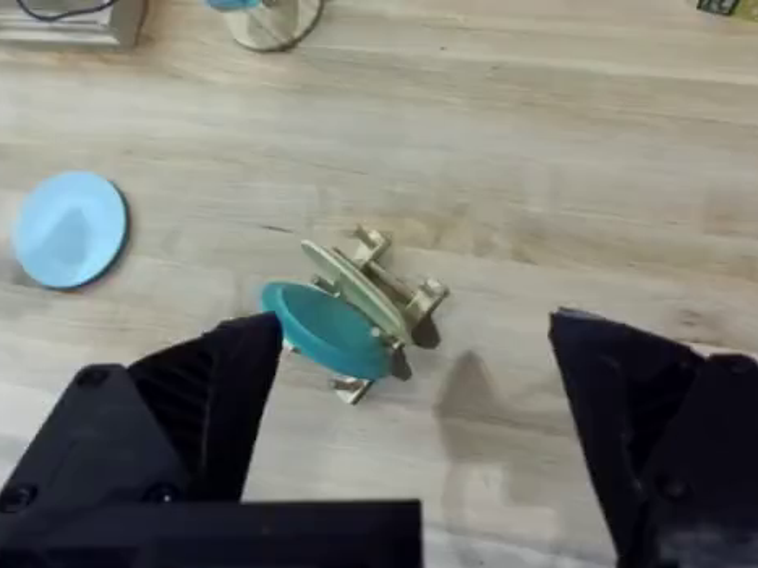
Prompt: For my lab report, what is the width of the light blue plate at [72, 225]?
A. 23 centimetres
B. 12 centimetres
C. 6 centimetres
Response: B.

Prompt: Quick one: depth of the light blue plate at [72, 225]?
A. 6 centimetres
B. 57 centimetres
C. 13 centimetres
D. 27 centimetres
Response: B.

